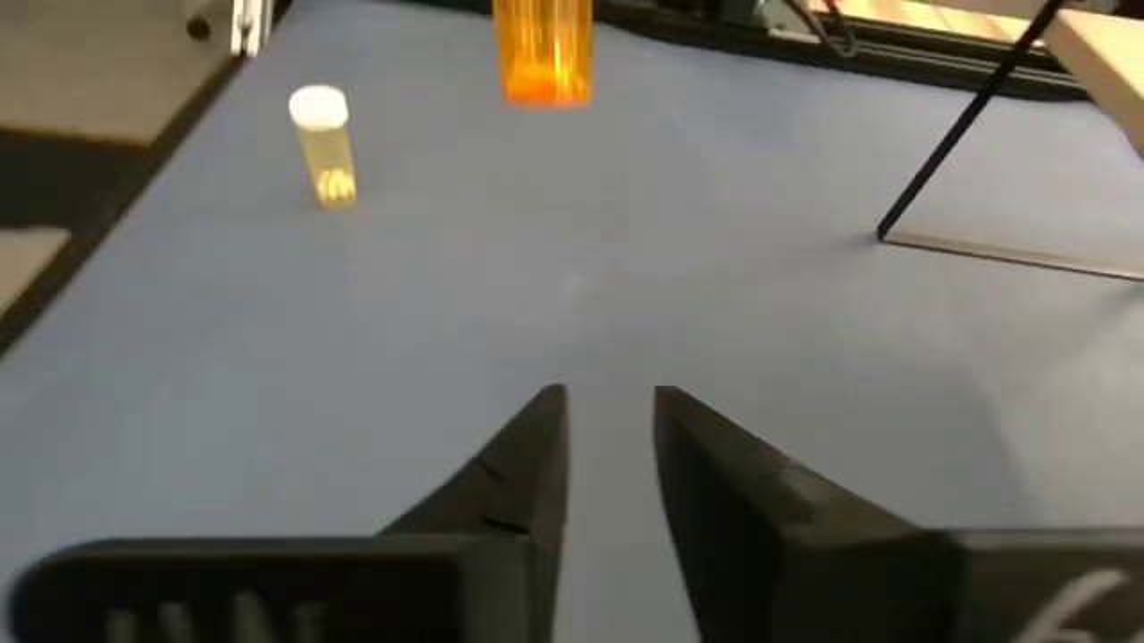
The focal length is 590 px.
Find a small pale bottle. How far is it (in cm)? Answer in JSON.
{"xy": [324, 143], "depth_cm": 30.3}
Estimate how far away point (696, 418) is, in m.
0.090
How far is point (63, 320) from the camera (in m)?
0.270
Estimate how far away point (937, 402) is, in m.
0.301
